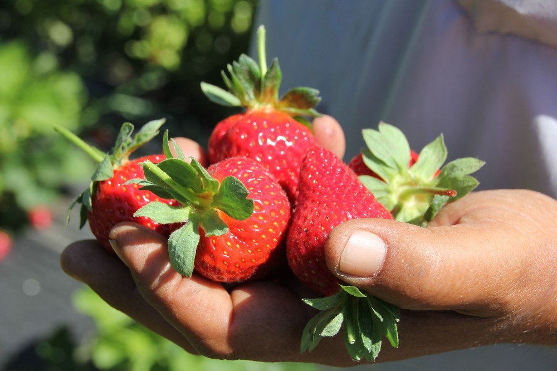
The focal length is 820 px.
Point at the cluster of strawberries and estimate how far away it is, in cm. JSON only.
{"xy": [268, 194], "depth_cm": 27.7}
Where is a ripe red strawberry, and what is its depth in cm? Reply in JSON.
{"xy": [263, 118], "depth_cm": 31.3}
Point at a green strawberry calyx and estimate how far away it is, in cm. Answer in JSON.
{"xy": [191, 203], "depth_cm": 26.8}
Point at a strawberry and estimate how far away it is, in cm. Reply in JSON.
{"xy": [309, 264], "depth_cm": 26.6}
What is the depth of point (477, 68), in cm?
32.9
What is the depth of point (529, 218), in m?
0.274
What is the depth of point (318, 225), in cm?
26.5
